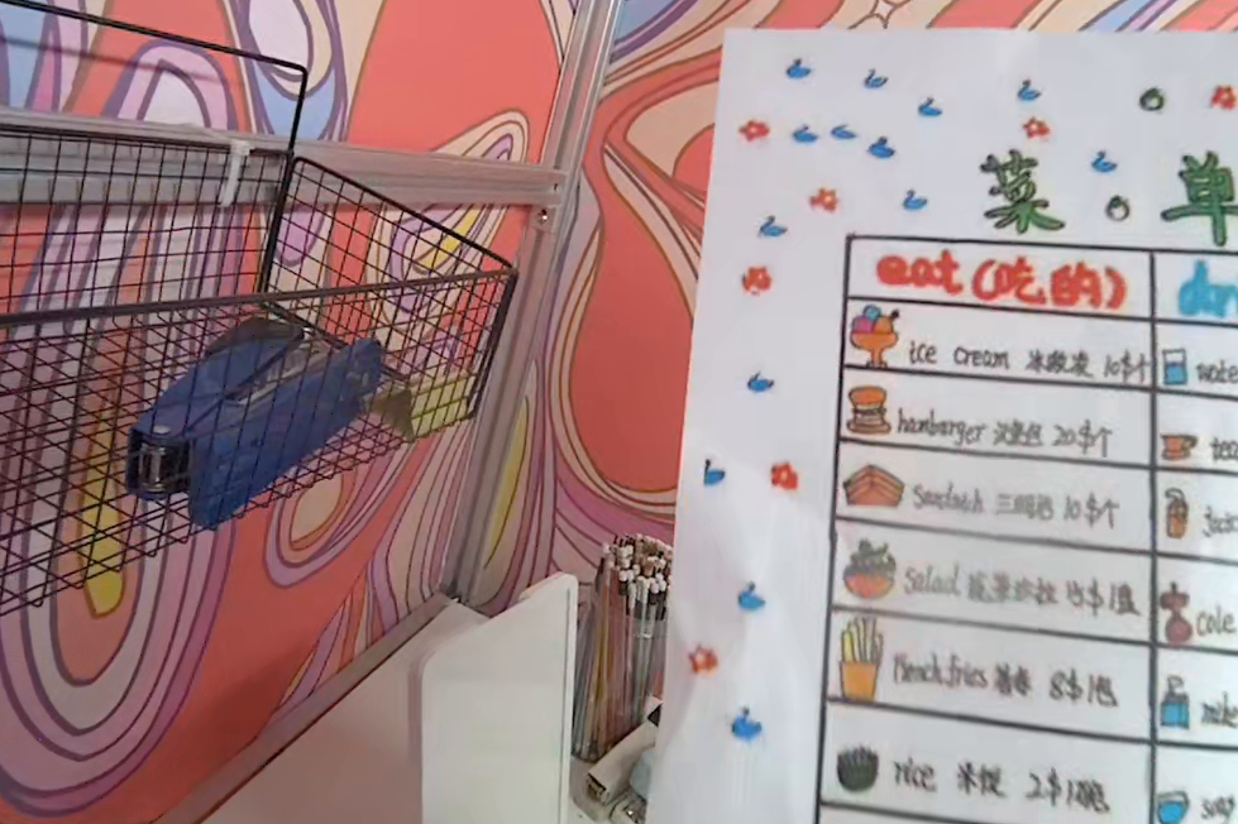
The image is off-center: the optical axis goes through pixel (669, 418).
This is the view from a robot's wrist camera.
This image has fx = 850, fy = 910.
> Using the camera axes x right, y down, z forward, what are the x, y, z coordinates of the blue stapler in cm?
-16.8, -1.1, 35.1
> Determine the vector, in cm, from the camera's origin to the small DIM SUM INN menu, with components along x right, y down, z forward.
8.7, -3.2, 19.0
